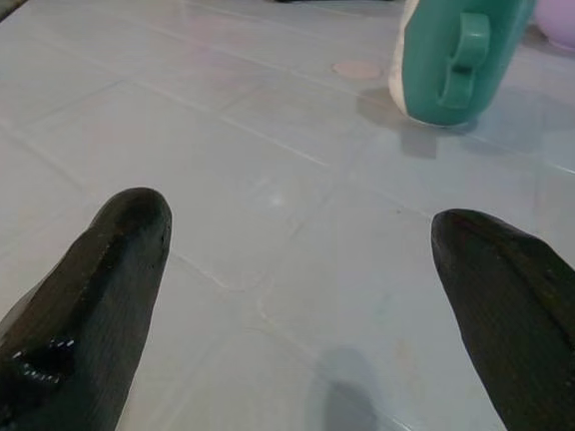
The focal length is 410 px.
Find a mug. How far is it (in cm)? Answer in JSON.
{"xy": [465, 17], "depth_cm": 23.8}
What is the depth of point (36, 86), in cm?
33.6
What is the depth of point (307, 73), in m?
0.374
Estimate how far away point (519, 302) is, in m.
0.068
